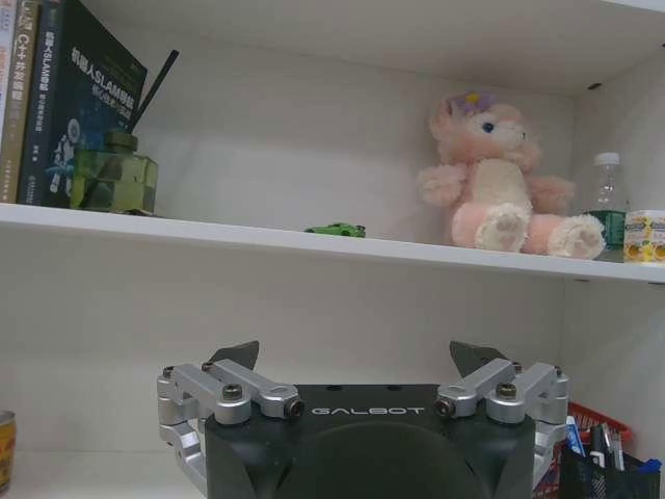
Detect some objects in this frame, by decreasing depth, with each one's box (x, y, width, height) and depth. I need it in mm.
- clear plastic bottle: [585, 153, 44, 109], 618 mm
- pink plush toy: [419, 93, 185, 166], 612 mm
- yellow and white cup: [623, 210, 42, 55], 551 mm
- green glass bottle: [71, 131, 87, 82], 526 mm
- pen: [612, 435, 12, 37], 525 mm
- green toy car: [304, 222, 62, 16], 523 mm
- book: [19, 0, 128, 207], 518 mm
- pen: [601, 422, 14, 47], 516 mm

